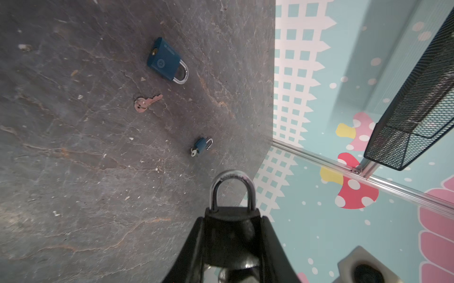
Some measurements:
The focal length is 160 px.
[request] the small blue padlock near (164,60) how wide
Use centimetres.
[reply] Something like 3.8 centimetres.
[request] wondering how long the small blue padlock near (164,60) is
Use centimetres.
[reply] Approximately 6.4 centimetres.
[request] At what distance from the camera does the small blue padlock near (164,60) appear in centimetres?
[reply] It's roughly 20.8 centimetres from the lens.
